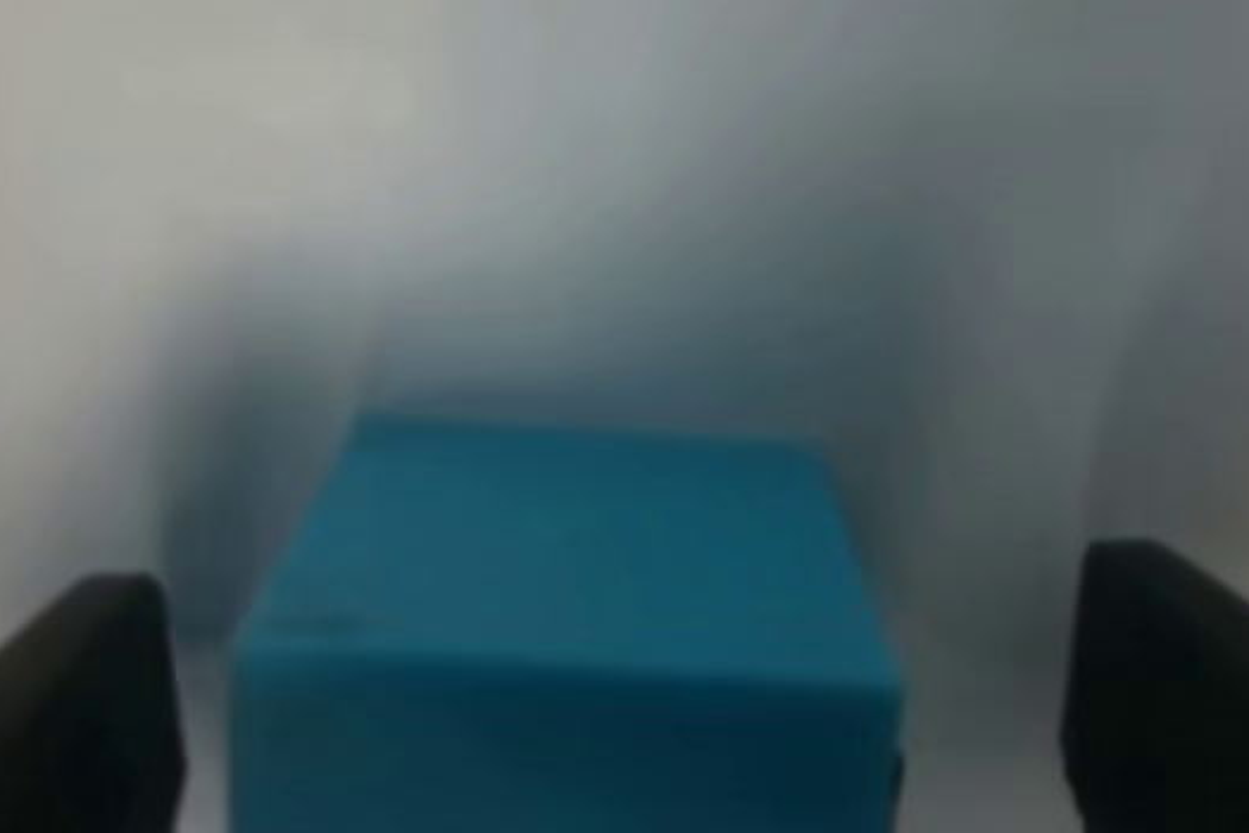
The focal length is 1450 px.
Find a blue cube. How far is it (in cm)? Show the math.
Position in the image: (517, 629)
Endpoints: (246, 625), (876, 625)
Size in pixels = 876 − 246 = 630 px
True size ≈ 4.0 cm
Depth = focal length × true size ÷ size in pixels = 1450 × 4.0 ÷ 630 = 9.2 cm
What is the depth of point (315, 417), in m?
0.129
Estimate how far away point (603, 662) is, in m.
0.087
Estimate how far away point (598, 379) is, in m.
0.127
